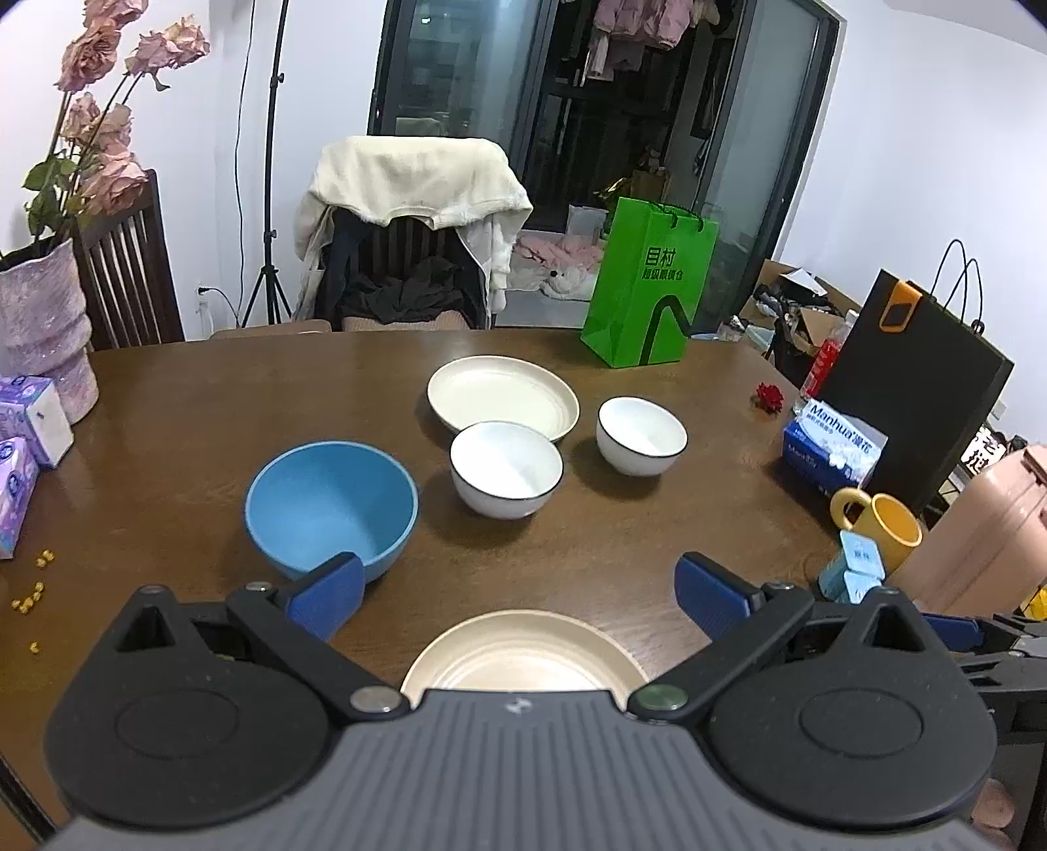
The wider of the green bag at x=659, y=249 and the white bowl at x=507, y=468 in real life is the green bag.
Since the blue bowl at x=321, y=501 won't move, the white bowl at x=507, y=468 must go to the left in the image to meet it.
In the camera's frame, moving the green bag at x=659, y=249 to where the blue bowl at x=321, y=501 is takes 42.2 centimeters left, 36.5 centimeters down and 26.6 centimeters back.
